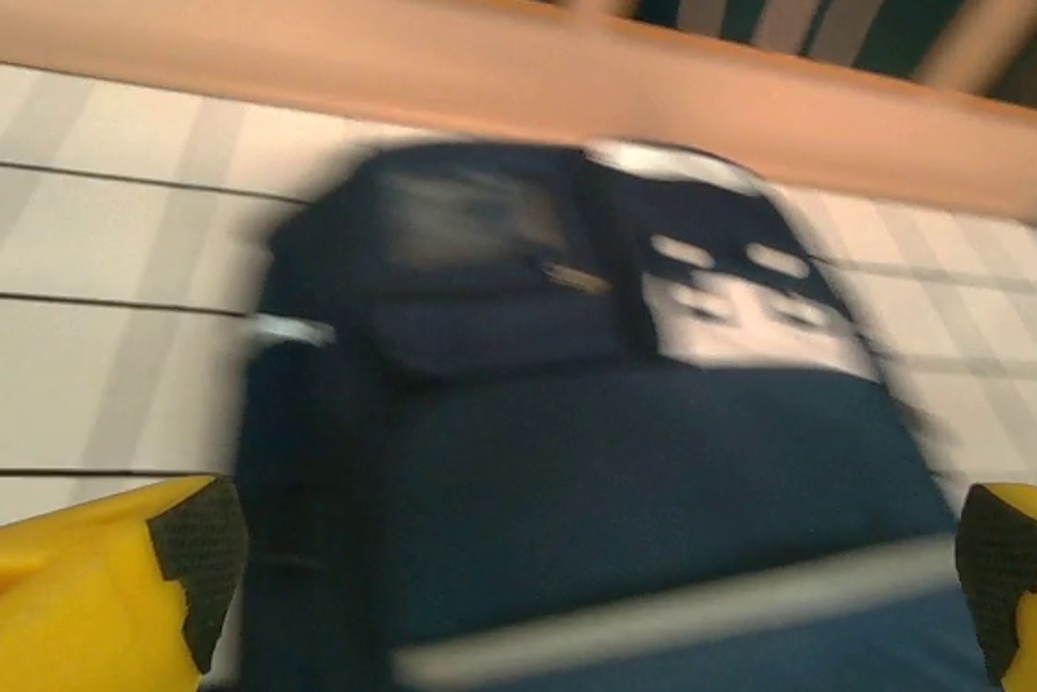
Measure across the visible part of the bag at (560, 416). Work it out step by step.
Actual size ≈ 31.1 cm
Endpoints: (241, 416), (908, 416)
Apparent size = 908 - 241 = 667 px
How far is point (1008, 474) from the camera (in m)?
0.52
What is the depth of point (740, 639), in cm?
24.6
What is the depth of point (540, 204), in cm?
40.4
